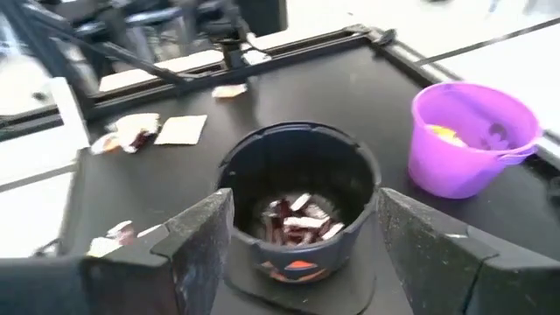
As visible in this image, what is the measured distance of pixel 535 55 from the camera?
6.930 feet

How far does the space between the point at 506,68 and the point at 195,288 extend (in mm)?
2652

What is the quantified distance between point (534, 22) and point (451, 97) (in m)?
3.02

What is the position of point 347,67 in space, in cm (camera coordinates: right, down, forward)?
(16.9, -21.6, 69.6)

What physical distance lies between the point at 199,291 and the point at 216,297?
31.9 cm

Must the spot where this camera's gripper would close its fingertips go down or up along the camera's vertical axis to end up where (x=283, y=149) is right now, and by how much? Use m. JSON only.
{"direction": "up", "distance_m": 0.028}

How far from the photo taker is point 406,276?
0.292 feet

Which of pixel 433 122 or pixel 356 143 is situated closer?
pixel 356 143

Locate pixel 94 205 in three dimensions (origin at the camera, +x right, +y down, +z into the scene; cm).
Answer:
(-30.8, 8.3, 47.4)

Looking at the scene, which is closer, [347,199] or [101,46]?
[347,199]

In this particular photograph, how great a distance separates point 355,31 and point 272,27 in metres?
2.07

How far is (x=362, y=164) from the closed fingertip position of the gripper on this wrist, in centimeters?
23.5

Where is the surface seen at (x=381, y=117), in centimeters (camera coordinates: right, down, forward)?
(20.0, -7.5, 55.6)

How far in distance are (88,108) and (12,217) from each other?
0.874ft

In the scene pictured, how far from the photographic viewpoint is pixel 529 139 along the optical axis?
1.142ft

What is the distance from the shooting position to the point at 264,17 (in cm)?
258.5

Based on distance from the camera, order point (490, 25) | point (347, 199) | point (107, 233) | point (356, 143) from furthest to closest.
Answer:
1. point (490, 25)
2. point (107, 233)
3. point (347, 199)
4. point (356, 143)

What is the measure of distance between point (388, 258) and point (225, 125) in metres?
0.39

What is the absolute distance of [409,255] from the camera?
0.09m

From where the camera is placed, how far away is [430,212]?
3.25 inches

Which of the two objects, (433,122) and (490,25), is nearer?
(433,122)

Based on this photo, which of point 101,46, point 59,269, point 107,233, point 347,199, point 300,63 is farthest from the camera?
point 300,63

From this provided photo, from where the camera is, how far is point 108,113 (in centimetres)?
65.2

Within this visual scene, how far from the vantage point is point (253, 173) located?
1.241 ft

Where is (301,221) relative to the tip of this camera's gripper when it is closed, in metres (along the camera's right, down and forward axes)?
(0.020, 0.070, 0.275)

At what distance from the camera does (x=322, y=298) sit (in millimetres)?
341

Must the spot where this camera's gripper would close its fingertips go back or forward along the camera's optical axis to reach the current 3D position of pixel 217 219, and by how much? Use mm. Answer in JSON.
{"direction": "back", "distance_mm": 25}
